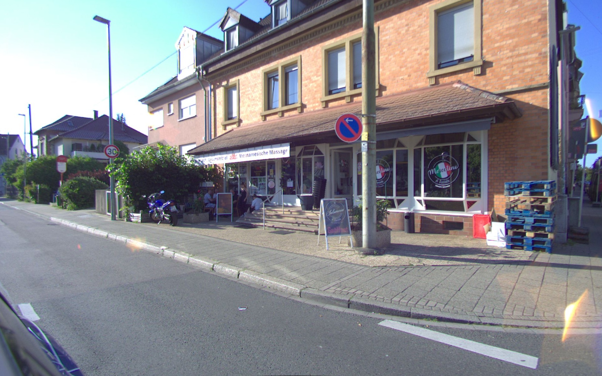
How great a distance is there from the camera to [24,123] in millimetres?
32167

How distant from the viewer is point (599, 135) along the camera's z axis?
7452 millimetres

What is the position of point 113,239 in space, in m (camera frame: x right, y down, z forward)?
(-5.80, 1.62, 9.93)

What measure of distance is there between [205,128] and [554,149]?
14971 mm

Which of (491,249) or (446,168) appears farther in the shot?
(446,168)

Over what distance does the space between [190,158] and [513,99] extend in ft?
45.6

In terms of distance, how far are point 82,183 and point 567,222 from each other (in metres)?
24.9

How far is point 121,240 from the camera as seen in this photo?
957 cm

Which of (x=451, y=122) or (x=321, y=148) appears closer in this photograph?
(x=451, y=122)

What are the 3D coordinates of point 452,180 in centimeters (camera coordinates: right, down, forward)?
(436, -17, 873)

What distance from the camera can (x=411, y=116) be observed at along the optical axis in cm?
794

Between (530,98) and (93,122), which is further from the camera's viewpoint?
(93,122)

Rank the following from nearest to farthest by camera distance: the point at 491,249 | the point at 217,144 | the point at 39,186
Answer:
the point at 491,249, the point at 217,144, the point at 39,186

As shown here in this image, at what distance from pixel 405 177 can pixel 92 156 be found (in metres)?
40.3

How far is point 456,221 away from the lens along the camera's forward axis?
8.80m

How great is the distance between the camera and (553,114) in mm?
7439

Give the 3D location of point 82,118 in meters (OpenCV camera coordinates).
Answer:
(-31.17, -9.65, 45.70)

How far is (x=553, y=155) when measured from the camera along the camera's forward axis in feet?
24.4

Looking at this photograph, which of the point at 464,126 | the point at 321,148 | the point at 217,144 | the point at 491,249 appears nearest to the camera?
the point at 491,249

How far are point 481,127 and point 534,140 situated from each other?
1.53 meters

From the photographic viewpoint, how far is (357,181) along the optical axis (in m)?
10.9

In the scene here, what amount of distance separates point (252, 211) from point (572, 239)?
10335 mm

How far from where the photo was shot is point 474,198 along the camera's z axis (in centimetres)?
835
